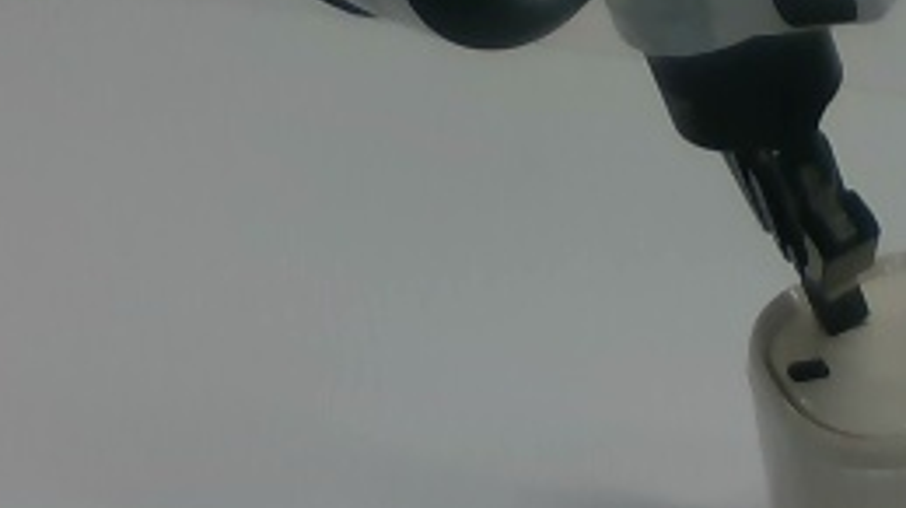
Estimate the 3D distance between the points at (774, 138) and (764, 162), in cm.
3.0
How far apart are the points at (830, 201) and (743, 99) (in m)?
0.059
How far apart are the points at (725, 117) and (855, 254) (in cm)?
8.4
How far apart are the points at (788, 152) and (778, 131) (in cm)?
1.1
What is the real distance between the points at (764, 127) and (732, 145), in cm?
1.6
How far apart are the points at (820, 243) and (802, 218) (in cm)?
3.5
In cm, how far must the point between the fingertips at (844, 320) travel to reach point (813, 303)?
2.4
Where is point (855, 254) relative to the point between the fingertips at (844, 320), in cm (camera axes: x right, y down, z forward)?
-0.4, -3.3, -7.9
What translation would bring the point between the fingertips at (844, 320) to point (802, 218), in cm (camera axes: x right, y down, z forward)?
-2.5, -4.7, -6.8
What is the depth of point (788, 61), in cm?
83.8
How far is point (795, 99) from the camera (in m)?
0.847
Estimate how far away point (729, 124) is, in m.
0.848
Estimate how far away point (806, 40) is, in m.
0.841
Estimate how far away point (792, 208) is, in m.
0.878
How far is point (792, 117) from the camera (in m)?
0.849
